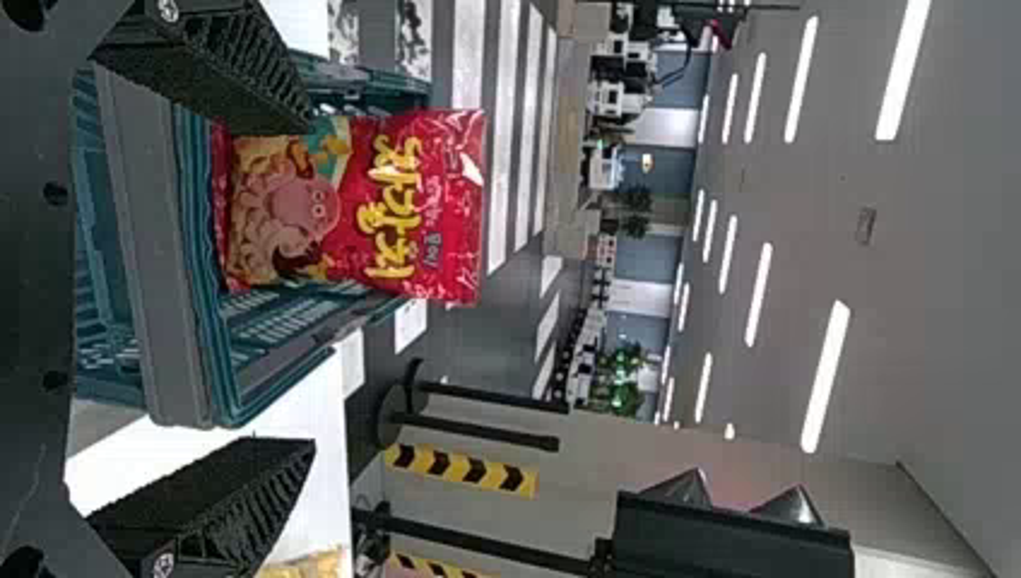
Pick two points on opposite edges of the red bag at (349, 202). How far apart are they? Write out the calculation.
True span ~ 13.9 cm
Edge pixels: (349, 119), (349, 278)
Span in pixels = 278 - 119 = 159 px
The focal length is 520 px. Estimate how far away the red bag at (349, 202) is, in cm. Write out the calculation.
Distance from the camera = focal length * true span / span in pixels = 520 * 13.9 / 159 = 45.5 cm
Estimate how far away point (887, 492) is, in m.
2.588
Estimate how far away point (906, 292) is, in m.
2.994
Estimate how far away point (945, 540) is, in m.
2.264
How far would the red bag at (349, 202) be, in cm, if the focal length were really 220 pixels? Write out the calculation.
Distance from the camera = focal length * true span / span in pixels = 220 * 13.9 / 159 = 19.2 cm
